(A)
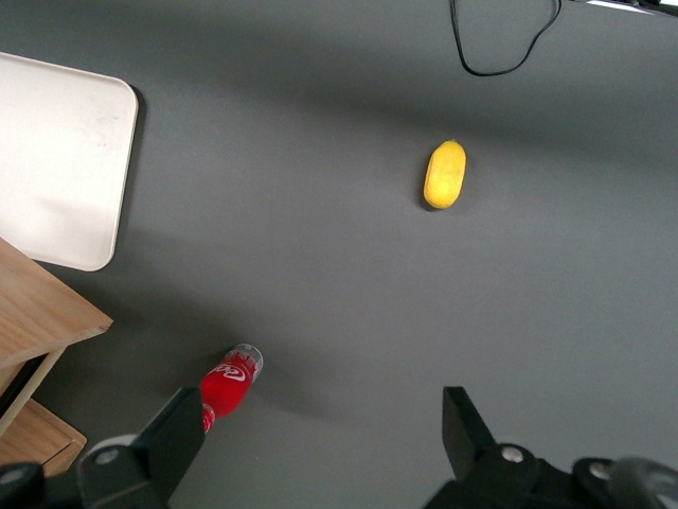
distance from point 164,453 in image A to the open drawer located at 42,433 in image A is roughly 614 millimeters
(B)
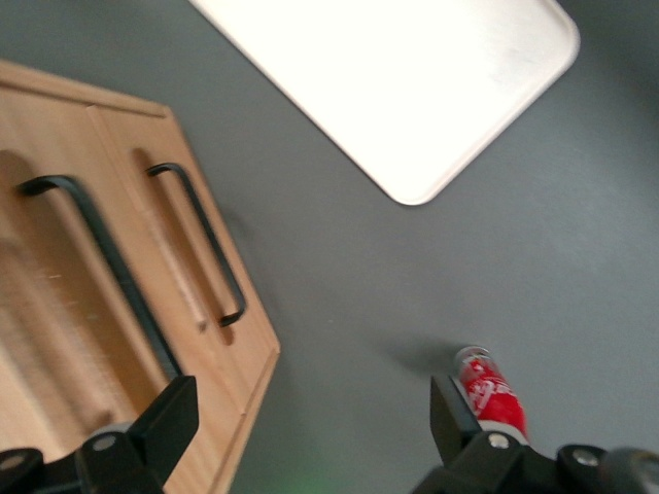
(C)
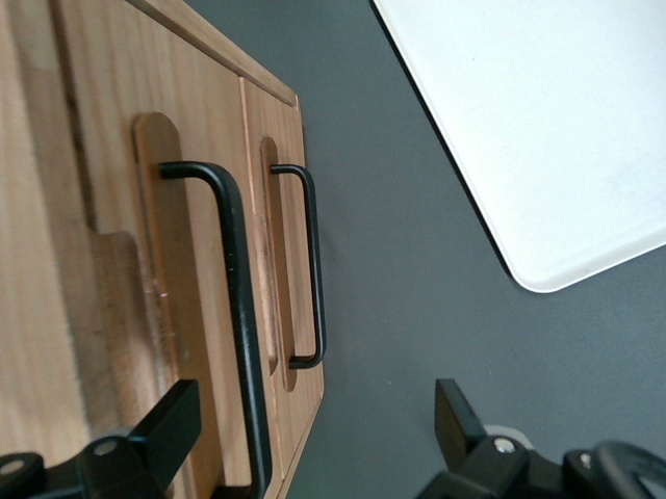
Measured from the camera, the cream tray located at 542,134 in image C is 395 millimeters away.
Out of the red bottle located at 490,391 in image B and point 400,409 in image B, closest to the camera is the red bottle located at 490,391 in image B.
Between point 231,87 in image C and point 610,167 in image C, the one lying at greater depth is point 610,167 in image C.
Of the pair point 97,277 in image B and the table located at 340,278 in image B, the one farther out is the table located at 340,278 in image B.
